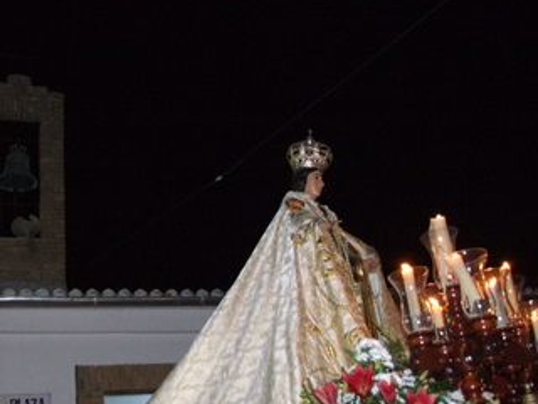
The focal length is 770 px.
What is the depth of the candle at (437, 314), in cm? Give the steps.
Opposite edges: (432, 296), (440, 329)
Physical span: about 16.1 cm
Apparent span = sqrt((440 - 432)^2 + (329 - 296)^2) = 34 px
Depth = focal length * physical span / apparent span = 770 * 16.1 / 34 = 364.6 cm
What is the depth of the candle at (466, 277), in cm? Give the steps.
Opposite edges: (451, 252), (475, 301)
Physical span: about 26.5 cm
Apparent span = sqrt((475 - 451)^2 + (301 - 252)^2) = 55 px
Depth = focal length * physical span / apparent span = 770 * 26.5 / 55 = 371.0 cm
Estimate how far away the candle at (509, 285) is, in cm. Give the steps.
Opposite edges: (503, 261), (515, 315)
Physical span: about 27.9 cm
Apparent span = sqrt((515 - 503)^2 + (315 - 261)^2) = 55 px
Depth = focal length * physical span / apparent span = 770 * 27.9 / 55 = 390.6 cm
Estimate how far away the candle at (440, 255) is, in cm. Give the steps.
Opposite edges: (436, 215), (448, 283)
Physical span: about 35.6 cm
Apparent span = sqrt((448 - 436)^2 + (283 - 215)^2) = 69 px
Depth = focal length * physical span / apparent span = 770 * 35.6 / 69 = 397.3 cm
